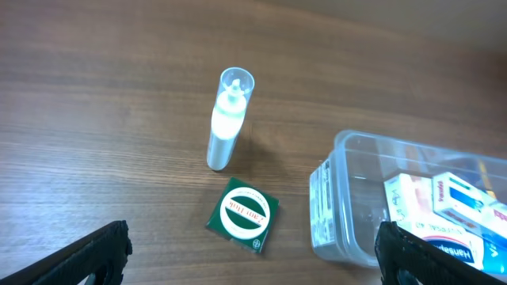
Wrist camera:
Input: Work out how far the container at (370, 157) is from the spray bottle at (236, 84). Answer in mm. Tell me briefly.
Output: Straight line: 198 mm.
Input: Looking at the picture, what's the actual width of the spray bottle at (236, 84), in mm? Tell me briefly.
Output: Maybe 29 mm.
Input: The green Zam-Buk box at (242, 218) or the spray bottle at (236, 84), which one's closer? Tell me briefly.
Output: Looks like the spray bottle.
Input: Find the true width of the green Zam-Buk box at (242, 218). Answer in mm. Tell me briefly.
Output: 64 mm, roughly.
